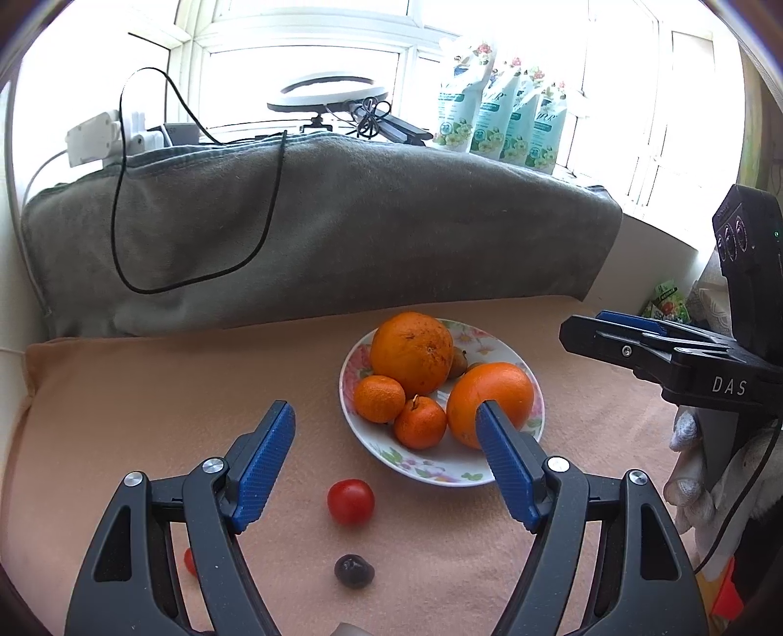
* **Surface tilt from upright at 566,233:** 1°
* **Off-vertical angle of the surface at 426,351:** 51°
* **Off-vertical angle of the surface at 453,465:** 57°
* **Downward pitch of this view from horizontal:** 39°
